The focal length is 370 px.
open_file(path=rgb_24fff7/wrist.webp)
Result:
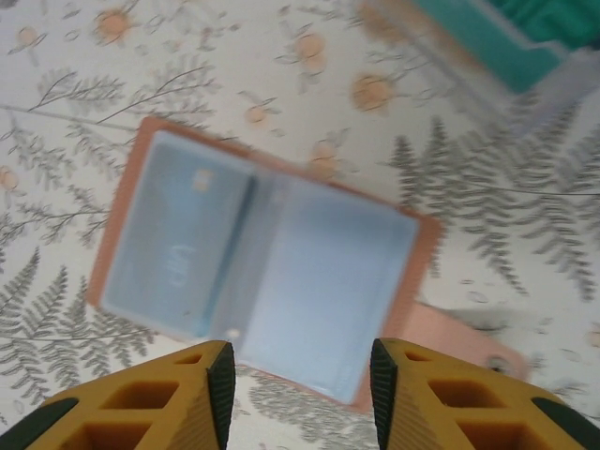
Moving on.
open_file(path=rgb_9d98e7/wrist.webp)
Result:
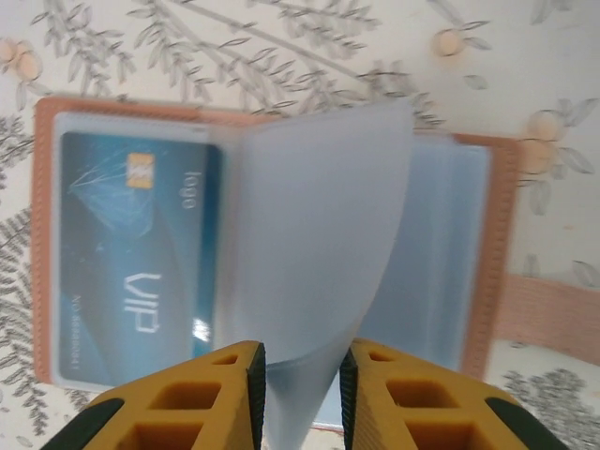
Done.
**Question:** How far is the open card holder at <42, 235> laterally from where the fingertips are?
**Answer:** Around 3.7 in to the left.

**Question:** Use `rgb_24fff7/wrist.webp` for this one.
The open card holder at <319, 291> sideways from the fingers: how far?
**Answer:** Should be 0.3 in to the right.

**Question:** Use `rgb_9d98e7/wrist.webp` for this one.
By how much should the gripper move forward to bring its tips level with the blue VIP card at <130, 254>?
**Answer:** About 1.6 in along the axis.

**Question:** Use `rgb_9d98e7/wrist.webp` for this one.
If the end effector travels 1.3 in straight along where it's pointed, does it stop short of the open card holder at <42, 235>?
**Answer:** yes

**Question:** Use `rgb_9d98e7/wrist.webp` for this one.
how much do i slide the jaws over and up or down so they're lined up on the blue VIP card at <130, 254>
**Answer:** Jog 2.3 in to the left and 0.3 in up.

